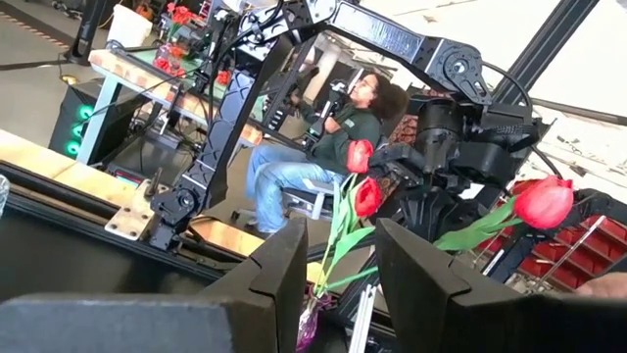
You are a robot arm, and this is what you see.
- Say the depth of the spot at pixel <300, 169>. Give it in inches. Just the number.
= 78.3
- Distance between the spot at pixel <384, 244> and the seated person at <333, 147> please
Give it in inches. Just the number.
= 73.1
- distance from the spot at pixel <558, 282> to the spot at pixel <20, 208> (inches)? Just the number.
= 236.7
- What is the depth value of the spot at pixel <384, 244> (inches)? Just the number.
= 3.7
- From this vantage point, how far off is the seated person at <333, 147> (inches)? Just the number.
= 76.2
- Would you say the spot at pixel <123, 138> sits under 43 inches away from the camera? (Y/N)
= N
